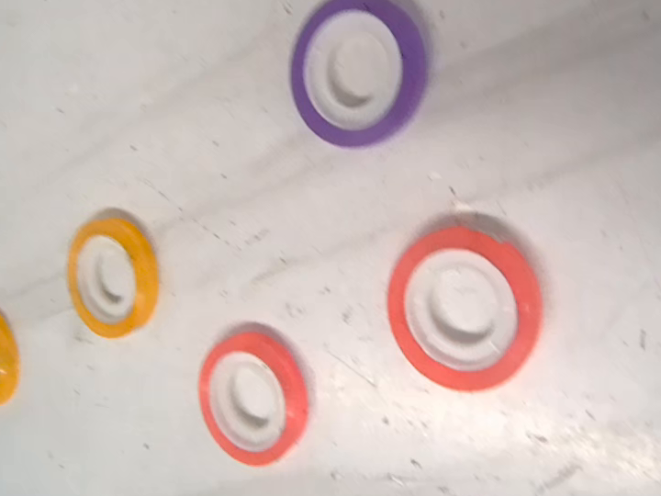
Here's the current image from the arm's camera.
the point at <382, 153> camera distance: 232 mm
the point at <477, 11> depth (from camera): 207 mm
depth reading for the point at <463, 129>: 215 mm
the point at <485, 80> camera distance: 209 mm
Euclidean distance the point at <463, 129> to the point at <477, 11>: 38 mm
